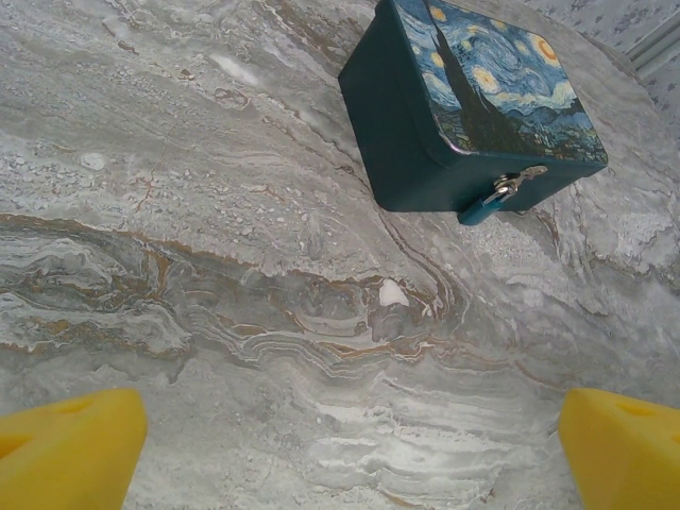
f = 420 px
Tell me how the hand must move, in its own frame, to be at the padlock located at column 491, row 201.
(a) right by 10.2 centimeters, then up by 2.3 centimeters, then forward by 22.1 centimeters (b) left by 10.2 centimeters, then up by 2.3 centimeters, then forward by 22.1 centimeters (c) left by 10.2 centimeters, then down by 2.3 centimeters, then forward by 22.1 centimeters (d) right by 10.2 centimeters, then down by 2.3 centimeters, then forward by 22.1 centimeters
(d)
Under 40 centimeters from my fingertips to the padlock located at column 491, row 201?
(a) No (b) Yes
(b)
